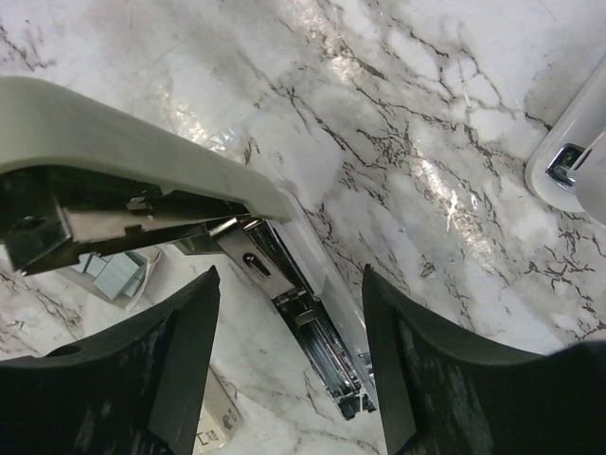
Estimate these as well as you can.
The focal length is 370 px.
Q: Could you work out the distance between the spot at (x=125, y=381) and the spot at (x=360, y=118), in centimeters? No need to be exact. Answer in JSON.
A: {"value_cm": 12}
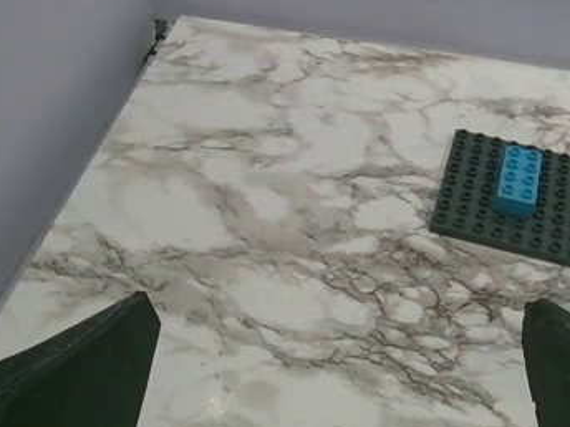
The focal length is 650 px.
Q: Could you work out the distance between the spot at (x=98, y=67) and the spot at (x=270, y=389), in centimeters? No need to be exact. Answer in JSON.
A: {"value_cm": 39}
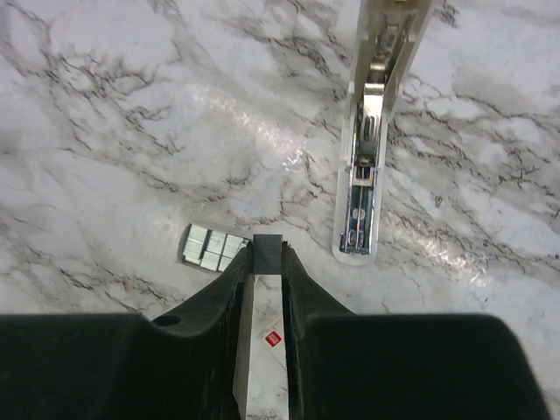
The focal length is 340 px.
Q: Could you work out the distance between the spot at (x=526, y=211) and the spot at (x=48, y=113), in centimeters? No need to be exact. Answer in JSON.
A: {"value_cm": 35}
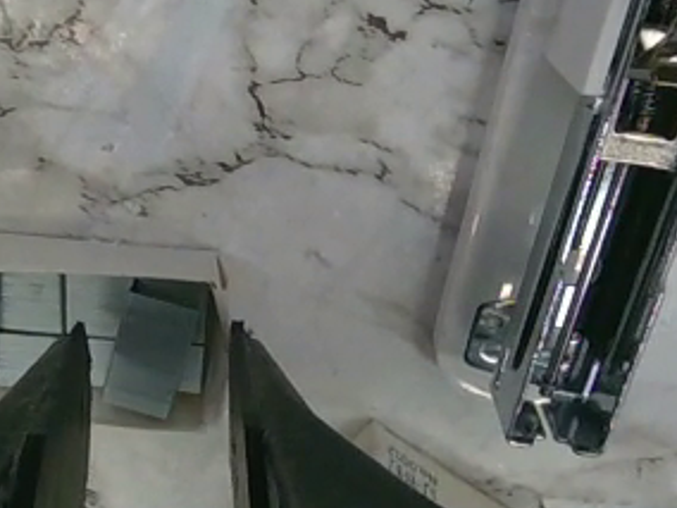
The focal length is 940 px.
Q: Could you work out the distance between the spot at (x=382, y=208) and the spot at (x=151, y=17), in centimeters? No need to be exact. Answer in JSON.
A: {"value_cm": 5}
